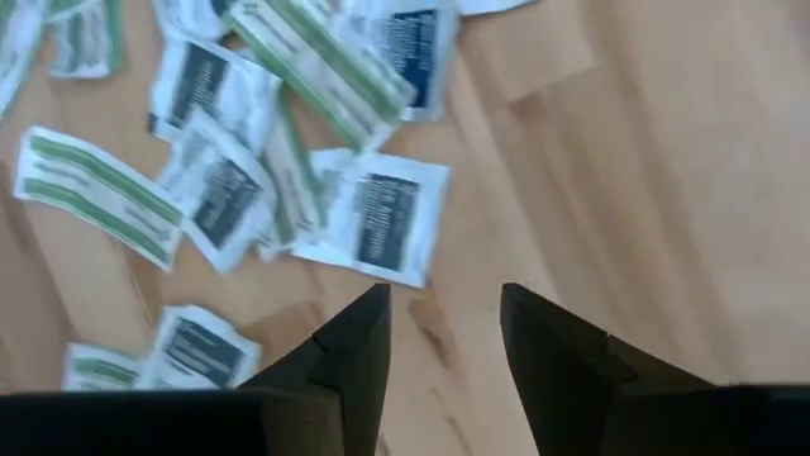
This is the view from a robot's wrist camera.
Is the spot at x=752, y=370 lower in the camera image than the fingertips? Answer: yes
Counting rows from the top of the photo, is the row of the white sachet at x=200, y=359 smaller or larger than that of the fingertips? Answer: larger
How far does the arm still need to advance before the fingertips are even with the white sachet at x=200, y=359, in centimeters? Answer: 5.9
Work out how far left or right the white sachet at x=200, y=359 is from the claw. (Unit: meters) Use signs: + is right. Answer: -0.108
